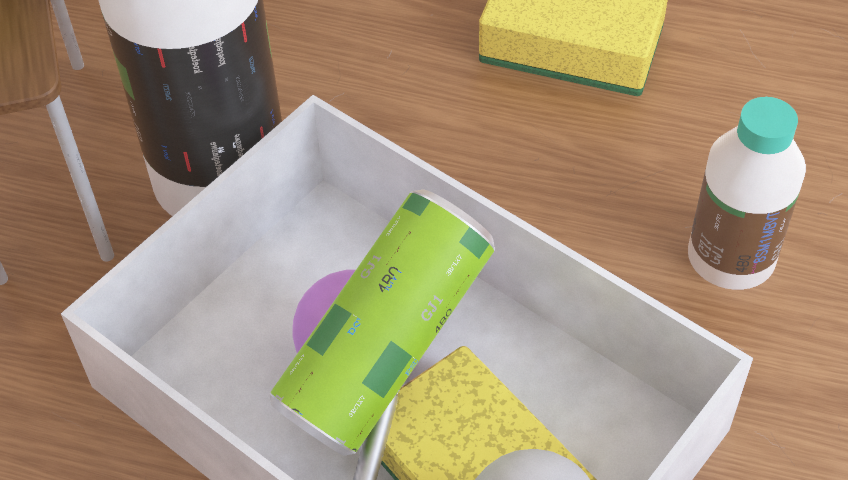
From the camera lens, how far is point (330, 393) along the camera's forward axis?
648 mm

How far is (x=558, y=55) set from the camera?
0.88 metres

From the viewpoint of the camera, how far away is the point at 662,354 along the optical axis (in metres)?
0.72

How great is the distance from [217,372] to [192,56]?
0.18m

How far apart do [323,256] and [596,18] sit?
245 millimetres

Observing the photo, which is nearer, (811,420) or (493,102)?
(811,420)

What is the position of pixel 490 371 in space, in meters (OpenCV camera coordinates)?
(0.036, 0.072, 0.727)

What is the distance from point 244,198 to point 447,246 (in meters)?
0.17

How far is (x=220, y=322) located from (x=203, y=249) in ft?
0.15

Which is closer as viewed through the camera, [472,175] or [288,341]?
[288,341]

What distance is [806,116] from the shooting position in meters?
0.88

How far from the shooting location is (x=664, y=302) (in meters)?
0.79

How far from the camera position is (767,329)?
77.4 centimetres

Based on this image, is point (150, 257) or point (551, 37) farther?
point (551, 37)

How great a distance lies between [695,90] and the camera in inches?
35.07

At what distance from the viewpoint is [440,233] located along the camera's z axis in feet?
2.16

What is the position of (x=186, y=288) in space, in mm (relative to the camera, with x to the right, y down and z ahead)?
(-140, 28, 780)
